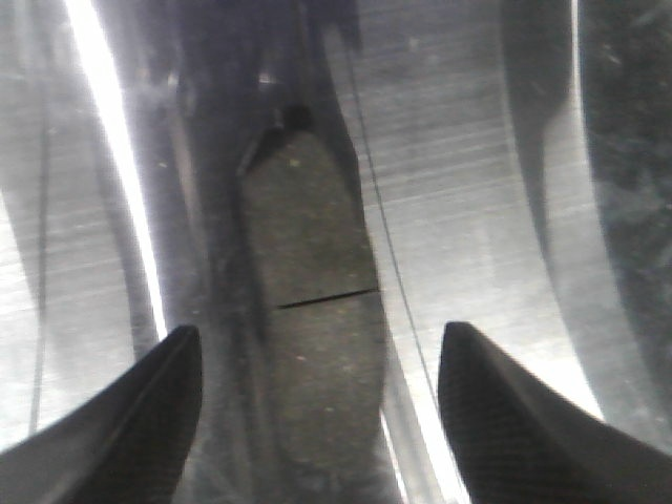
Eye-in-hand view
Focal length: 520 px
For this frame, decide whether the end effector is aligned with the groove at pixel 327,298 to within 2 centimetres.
yes

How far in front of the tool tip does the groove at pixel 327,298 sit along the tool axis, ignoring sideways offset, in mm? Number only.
44

